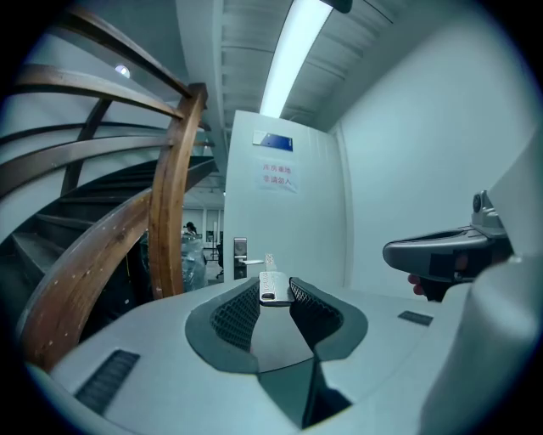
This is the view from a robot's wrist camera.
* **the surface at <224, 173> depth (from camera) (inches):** 93.5
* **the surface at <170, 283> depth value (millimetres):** 547
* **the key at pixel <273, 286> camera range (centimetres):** 9.6
